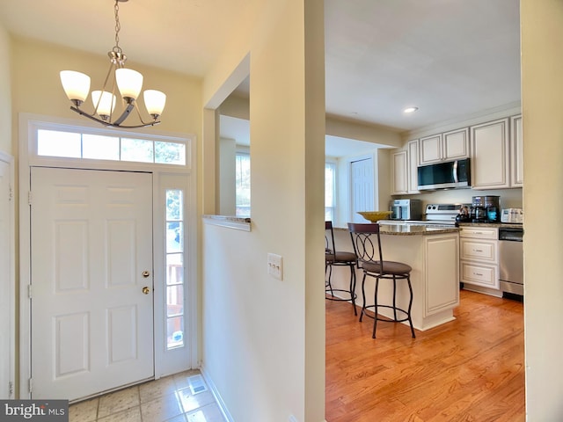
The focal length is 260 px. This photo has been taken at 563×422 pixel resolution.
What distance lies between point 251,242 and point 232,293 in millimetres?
511

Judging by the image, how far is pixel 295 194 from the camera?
1.17 metres

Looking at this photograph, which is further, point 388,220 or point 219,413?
point 388,220

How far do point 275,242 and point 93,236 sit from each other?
183 cm

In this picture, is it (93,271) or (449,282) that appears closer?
(93,271)

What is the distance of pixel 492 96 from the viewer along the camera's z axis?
3365 mm

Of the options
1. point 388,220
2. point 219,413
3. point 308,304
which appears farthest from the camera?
point 388,220

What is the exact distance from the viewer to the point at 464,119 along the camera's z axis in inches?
163

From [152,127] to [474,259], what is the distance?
460 centimetres

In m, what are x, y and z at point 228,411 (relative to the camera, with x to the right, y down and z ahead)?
(-0.40, 1.50, 1.95)

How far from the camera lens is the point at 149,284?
8.01 ft

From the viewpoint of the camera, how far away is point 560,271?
1.45 ft

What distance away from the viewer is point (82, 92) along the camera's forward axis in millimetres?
1368

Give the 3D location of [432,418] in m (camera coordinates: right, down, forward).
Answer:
(0.88, 1.22, 1.53)

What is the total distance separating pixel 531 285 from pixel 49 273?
2.86 m

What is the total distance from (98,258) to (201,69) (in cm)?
193

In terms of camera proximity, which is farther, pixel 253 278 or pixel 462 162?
pixel 462 162

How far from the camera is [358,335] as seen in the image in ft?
8.28

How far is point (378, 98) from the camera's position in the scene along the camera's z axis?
11.1 ft

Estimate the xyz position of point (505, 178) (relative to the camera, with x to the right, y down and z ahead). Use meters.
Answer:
(3.20, -0.46, 3.72)

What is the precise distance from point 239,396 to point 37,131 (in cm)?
254

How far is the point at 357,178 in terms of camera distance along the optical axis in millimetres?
5594

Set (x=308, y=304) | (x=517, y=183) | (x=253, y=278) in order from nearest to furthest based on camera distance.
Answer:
1. (x=308, y=304)
2. (x=253, y=278)
3. (x=517, y=183)
